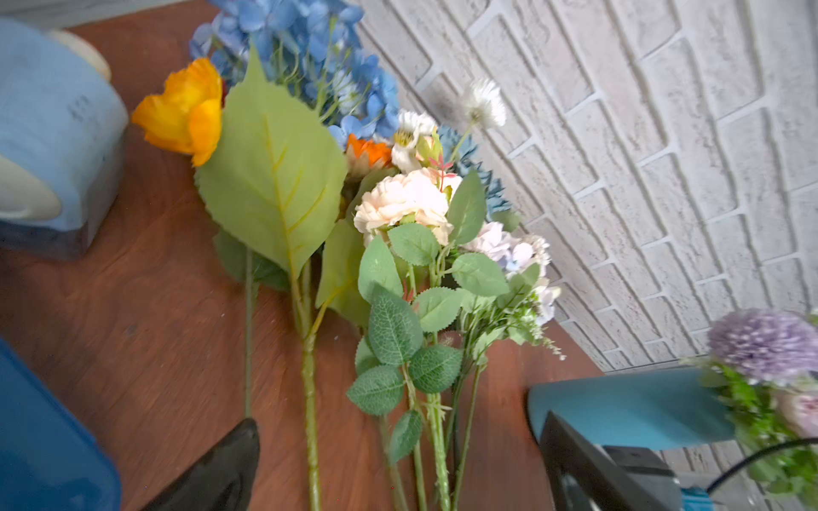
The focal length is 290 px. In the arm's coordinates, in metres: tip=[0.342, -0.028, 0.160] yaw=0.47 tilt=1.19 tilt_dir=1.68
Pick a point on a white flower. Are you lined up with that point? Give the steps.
White flower: pixel (481, 101)
Spot straight below the gripper: (244, 453)
Gap right in the image ≈ 0.128 m
Gap up in the image ≈ 0.336 m
Image right, in the arm's axes = (cos(yaw), sin(yaw)) = (cos(0.47), sin(0.47)) = (0.892, 0.453)
Image up, in the arm's axes = (-sin(yaw), cos(yaw)) = (-0.453, 0.892)
Move = gap right × image right + gap up × image up = 0.128 × (0.892, 0.453) + 0.336 × (-0.453, 0.892) = (-0.038, 0.358) m
Target = tip + move = (0.342, -0.028) + (-0.038, 0.358) = (0.304, 0.330) m
Length of the move = √((-0.038)² + 0.358²) = 0.360 m
Lined up (within 0.02 m)? 0.360 ≥ 0.02, so no
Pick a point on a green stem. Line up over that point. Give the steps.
Green stem: pixel (461, 467)
Spot straight below the gripper: (244, 453)
Gap right in the image ≈ 0.210 m
Gap up in the image ≈ -0.008 m
Image right, in the arm's axes = (cos(yaw), sin(yaw)) = (cos(0.47), sin(0.47)) = (0.892, 0.453)
Image up, in the arm's axes = (-sin(yaw), cos(yaw)) = (-0.453, 0.892)
Move = gap right × image right + gap up × image up = 0.210 × (0.892, 0.453) + (-0.008) × (-0.453, 0.892) = (0.191, 0.088) m
Target = tip + move = (0.342, -0.028) + (0.191, 0.088) = (0.533, 0.060) m
Length of the move = √(0.191² + 0.088²) = 0.210 m
Lined up before moving (within 0.02 m)? 0.210 ≥ 0.02, so no
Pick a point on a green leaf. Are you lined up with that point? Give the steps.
Green leaf: pixel (271, 176)
Spot straight below the gripper: (244, 453)
Gap right in the image ≈ -0.047 m (measured parallel to the ground, though from here the point appears right of the landing spot)
Gap up in the image ≈ 0.151 m
Image right, in the arm's axes = (cos(yaw), sin(yaw)) = (cos(0.47), sin(0.47)) = (0.892, 0.453)
Image up, in the arm's axes = (-sin(yaw), cos(yaw)) = (-0.453, 0.892)
Move = gap right × image right + gap up × image up = -0.047 × (0.892, 0.453) + 0.151 × (-0.453, 0.892) = (-0.110, 0.113) m
Target = tip + move = (0.342, -0.028) + (-0.110, 0.113) = (0.232, 0.085) m
Length of the move = √((-0.110)² + 0.113²) = 0.158 m
Lined up (within 0.02 m)? 0.158 ≥ 0.02, so no
